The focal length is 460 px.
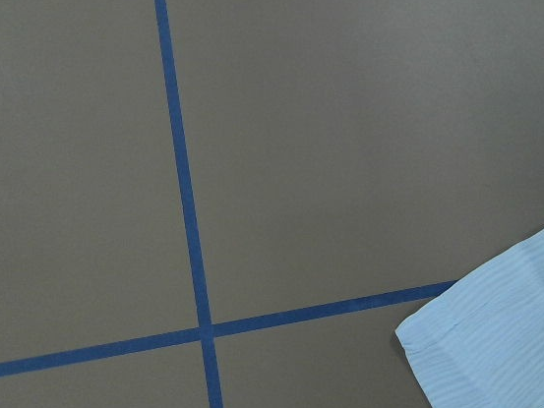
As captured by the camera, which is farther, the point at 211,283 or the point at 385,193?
the point at 385,193

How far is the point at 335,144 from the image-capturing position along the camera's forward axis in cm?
39.5

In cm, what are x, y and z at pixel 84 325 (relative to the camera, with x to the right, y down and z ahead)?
(-14.3, 9.3, 35.2)

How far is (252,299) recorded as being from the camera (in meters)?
0.36

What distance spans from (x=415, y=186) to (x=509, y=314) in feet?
0.42

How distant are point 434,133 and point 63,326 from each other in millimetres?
344

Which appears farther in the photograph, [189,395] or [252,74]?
[252,74]

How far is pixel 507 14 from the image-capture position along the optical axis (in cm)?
43.4

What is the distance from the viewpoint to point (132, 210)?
372 mm

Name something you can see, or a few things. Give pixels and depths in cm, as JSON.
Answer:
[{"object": "cuff", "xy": [515, 352], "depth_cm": 36.6}]

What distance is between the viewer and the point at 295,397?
0.35 metres

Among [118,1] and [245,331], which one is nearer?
[245,331]

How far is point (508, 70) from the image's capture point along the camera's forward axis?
421 mm

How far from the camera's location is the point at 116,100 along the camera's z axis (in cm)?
39.0

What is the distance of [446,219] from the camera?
15.24 inches

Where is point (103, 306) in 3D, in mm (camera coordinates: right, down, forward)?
(-130, 79, 355)

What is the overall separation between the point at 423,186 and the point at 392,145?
44mm

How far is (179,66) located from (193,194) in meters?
0.12
